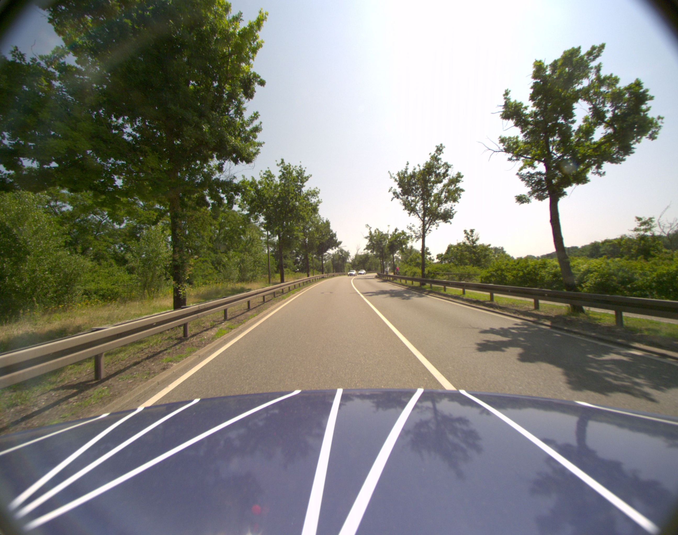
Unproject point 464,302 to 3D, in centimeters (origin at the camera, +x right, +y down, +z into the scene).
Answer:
(516, 136, 992)

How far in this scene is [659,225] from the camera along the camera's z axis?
11875 mm

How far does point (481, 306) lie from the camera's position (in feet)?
29.0

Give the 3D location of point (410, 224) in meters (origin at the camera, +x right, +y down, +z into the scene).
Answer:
(5.41, -3.51, 18.37)

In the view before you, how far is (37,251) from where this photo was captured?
935 centimetres

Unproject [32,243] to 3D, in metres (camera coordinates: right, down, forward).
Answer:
(-11.53, -1.02, 8.91)

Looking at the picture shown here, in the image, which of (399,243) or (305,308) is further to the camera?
(399,243)

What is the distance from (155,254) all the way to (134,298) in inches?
162

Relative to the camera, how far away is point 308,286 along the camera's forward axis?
886 inches

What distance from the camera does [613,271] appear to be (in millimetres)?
8413

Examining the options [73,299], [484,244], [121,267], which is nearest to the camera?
[73,299]

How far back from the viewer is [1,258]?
8799 mm

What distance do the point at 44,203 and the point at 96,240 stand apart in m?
10.3

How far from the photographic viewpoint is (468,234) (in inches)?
910

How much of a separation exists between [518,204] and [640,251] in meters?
11.4

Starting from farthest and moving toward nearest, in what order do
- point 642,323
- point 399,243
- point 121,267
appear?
point 399,243 > point 121,267 > point 642,323

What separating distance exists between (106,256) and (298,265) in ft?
159

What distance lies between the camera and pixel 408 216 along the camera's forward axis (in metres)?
19.4

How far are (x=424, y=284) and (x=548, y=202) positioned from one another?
890 centimetres

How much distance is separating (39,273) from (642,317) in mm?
18659

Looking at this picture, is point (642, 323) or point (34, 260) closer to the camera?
point (642, 323)

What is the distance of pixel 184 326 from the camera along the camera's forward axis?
16.0 feet

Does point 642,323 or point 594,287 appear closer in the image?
point 642,323
